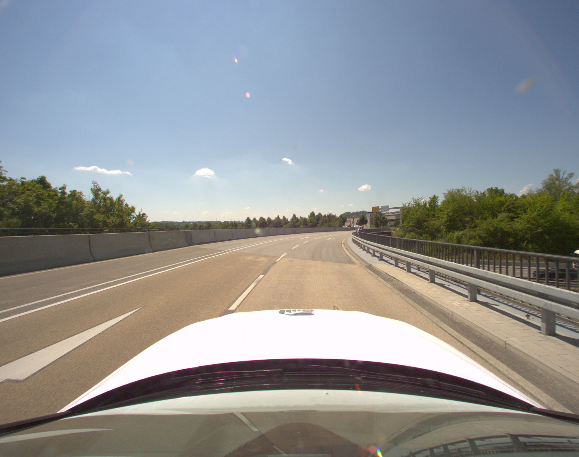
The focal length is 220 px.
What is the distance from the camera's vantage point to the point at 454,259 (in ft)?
17.1

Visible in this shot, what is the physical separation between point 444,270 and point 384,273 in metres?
2.47

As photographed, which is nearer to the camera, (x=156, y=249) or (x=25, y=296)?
(x=25, y=296)

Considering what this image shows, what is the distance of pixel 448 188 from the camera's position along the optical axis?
52.9 meters

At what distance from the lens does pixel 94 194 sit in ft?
54.4

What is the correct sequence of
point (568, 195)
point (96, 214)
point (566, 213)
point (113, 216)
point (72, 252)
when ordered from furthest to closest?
point (568, 195) → point (566, 213) → point (113, 216) → point (96, 214) → point (72, 252)

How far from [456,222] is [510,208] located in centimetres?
947

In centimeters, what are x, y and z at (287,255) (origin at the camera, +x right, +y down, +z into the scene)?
(-33, 157, 1226)

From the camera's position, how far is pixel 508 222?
42.6 meters

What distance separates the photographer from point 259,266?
858cm

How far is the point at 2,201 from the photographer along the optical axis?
498 inches

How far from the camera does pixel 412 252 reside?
7500 millimetres

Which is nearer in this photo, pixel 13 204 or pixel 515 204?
pixel 13 204

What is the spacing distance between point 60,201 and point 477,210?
65976 mm

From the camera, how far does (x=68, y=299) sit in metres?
4.52

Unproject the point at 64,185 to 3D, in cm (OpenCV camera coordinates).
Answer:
(-1527, -275, 1443)

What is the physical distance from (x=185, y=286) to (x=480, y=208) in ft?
210

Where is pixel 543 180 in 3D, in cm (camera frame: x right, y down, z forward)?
(5600, -1032, 4851)

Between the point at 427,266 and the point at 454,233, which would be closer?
the point at 427,266

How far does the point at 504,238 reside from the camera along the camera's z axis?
41589mm

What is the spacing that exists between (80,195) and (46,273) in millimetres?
12569

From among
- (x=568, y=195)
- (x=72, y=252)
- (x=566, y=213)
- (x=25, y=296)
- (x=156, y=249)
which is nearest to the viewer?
(x=25, y=296)

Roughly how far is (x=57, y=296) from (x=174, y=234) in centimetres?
1131
